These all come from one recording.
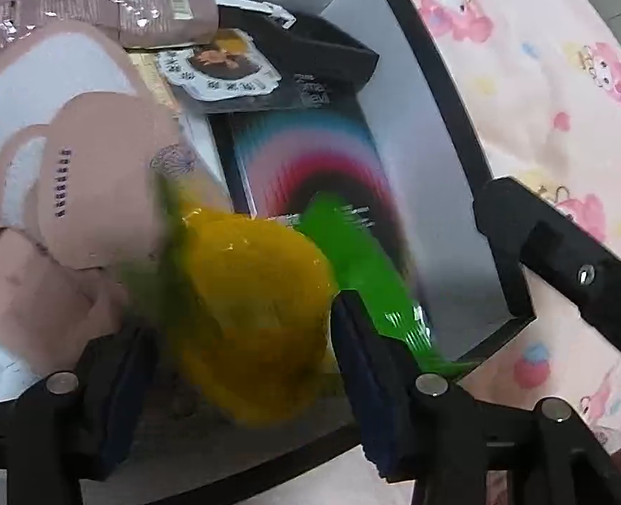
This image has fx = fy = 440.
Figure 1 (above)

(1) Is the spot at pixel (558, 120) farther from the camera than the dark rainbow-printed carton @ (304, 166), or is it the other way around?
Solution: the spot at pixel (558, 120)
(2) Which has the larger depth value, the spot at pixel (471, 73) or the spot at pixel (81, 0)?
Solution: the spot at pixel (471, 73)
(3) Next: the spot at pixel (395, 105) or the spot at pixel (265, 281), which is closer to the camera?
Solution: the spot at pixel (265, 281)
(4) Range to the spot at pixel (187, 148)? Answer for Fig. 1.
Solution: 0.162 meters
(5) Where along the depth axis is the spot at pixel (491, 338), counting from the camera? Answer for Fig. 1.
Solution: 0.197 meters
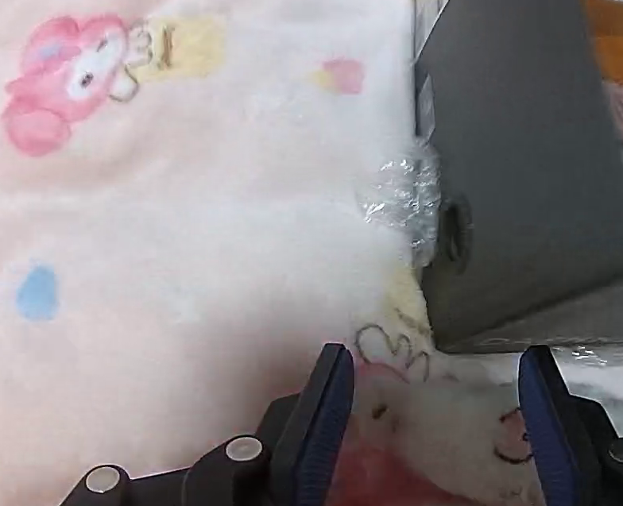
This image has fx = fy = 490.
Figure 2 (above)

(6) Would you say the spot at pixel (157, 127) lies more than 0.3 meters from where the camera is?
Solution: no
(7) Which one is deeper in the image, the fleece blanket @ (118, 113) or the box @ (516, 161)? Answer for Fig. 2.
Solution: the fleece blanket
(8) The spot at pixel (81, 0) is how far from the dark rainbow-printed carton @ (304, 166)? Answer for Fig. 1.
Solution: 0.142 meters
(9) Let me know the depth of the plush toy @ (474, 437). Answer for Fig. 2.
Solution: 0.137 meters
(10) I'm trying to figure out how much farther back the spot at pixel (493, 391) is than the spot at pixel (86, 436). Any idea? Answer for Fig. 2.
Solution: 0.023 meters
